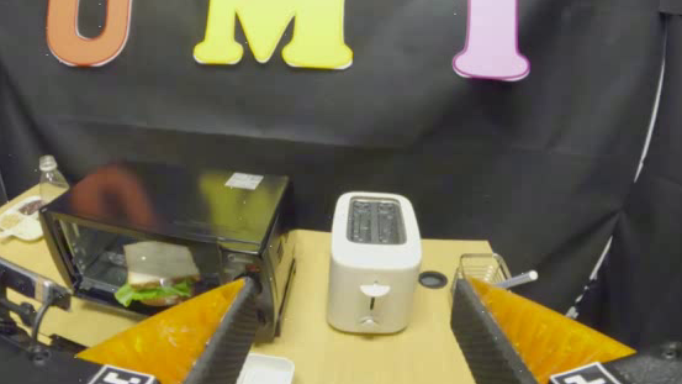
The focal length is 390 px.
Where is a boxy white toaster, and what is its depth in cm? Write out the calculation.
Position in the image: (375, 240)
Opposite edges: (330, 261), (419, 265)
Size in pixels = sqrt((419 - 330)^2 + (265 - 261)^2) = 89 px
Actual size: about 11.2 cm
Depth = focal length * actual size / size in pixels = 390 * 11.2 / 89 = 49.1 cm
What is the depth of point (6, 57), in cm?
79.3
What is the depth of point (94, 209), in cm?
47.7
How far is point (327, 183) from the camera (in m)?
0.846
